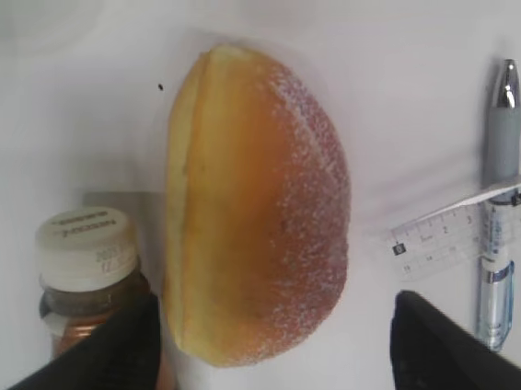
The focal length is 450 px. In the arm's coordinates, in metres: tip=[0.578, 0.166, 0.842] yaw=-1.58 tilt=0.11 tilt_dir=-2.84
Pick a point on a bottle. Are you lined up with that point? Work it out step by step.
Bottle: at (86, 246)
Spot straight below the gripper: (275, 291)
Gap right in the image ≈ -0.059 m
Gap up in the image ≈ 0.005 m
Image right, in the arm's axes = (cos(yaw), sin(yaw)) = (cos(-1.58), sin(-1.58)) = (-0.009, -1.000)
Image up, in the arm's axes = (-sin(yaw), cos(yaw)) = (1.000, -0.009)
Move = gap right × image right + gap up × image up = -0.059 × (-0.009, -1.000) + 0.005 × (1.000, -0.009) = (0.006, 0.059) m
New position = tip + move = (0.578, 0.166) + (0.006, 0.059) = (0.584, 0.225) m
Length of the move = √(0.006² + 0.059²) = 0.059 m
Lined up (within 0.02 m)? 0.059 ≥ 0.02, so no
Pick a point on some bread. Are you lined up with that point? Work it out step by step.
Bread: at (259, 183)
Spot straight below the gripper: (275, 291)
Gap right in the image ≈ -0.004 m
Gap up in the image ≈ 0.033 m
Image right, in the arm's axes = (cos(yaw), sin(yaw)) = (cos(-1.58), sin(-1.58)) = (-0.009, -1.000)
Image up, in the arm's axes = (-sin(yaw), cos(yaw)) = (1.000, -0.009)
Move = gap right × image right + gap up × image up = -0.004 × (-0.009, -1.000) + 0.033 × (1.000, -0.009) = (0.033, 0.004) m
New position = tip + move = (0.578, 0.166) + (0.033, 0.004) = (0.611, 0.170) m
Length of the move = √(0.033² + 0.004²) = 0.033 m
Lined up (within 0.02 m)? 0.033 ≥ 0.02, so no
